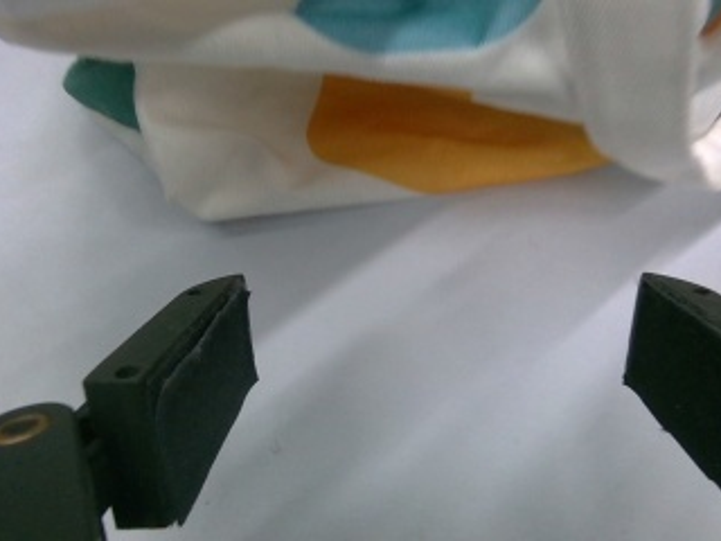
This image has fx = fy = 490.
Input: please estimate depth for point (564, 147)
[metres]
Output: 0.162 m.
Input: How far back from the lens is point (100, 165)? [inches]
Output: 6.9 in.
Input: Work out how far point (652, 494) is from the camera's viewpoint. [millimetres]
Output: 131 mm.
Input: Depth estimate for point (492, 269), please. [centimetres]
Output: 15.7 cm.
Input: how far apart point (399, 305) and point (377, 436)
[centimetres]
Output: 3.9 cm.
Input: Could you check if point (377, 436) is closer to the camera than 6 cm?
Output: No.
